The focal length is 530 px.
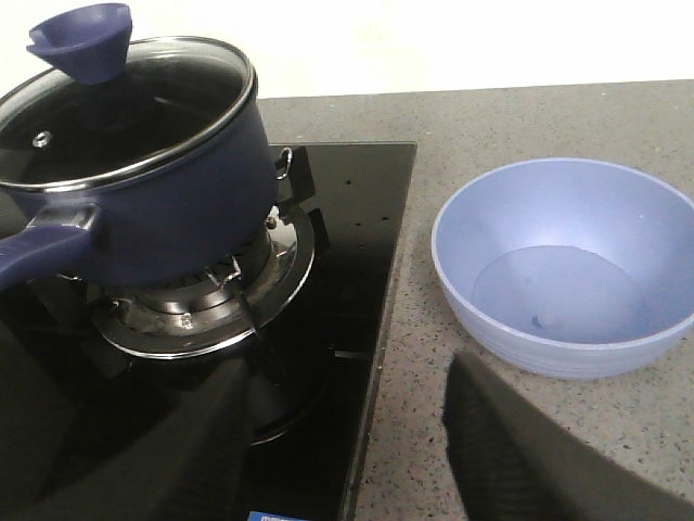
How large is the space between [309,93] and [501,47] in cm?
21.6

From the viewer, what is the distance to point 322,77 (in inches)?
23.63

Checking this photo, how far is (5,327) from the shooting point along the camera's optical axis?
0.42m

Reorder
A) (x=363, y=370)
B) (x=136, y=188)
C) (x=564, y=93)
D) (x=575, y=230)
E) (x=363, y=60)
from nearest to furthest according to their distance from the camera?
1. (x=136, y=188)
2. (x=363, y=370)
3. (x=575, y=230)
4. (x=564, y=93)
5. (x=363, y=60)

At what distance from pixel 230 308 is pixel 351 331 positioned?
8.9 centimetres

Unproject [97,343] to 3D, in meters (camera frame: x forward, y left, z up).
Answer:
(0.387, 0.184, -0.068)

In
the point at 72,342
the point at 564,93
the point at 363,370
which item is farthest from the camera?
the point at 564,93

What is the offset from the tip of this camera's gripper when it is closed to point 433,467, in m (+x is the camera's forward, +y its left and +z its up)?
(0.174, -0.044, -0.087)

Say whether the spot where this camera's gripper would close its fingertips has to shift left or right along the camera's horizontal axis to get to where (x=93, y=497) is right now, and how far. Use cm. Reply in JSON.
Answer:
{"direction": "left", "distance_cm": 3.2}

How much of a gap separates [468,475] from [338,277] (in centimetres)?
29.8

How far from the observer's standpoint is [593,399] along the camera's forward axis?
30.4cm

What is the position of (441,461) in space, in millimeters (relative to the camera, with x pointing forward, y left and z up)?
(293, -50, -116)

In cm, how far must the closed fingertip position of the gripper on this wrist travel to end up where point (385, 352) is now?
23.6

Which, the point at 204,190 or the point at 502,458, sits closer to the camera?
the point at 502,458

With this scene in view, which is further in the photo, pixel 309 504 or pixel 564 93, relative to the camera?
pixel 564 93

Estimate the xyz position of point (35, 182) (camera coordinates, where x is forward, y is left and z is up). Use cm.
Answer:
(27.3, 16.1, 3.4)

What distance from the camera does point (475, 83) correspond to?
57.4 cm

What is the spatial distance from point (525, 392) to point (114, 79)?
0.30 metres

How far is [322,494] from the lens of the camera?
0.935ft

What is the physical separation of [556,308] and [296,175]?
0.716 ft

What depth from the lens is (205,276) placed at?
14.21 inches

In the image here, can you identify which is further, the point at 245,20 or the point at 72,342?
the point at 245,20

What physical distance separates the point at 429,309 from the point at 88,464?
0.765ft

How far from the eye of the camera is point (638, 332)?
1.033ft

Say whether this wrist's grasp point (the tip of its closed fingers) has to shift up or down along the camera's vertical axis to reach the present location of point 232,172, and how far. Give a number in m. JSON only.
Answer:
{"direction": "up", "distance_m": 0.077}

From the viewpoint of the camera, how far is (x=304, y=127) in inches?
22.48

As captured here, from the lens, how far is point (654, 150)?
0.45 m
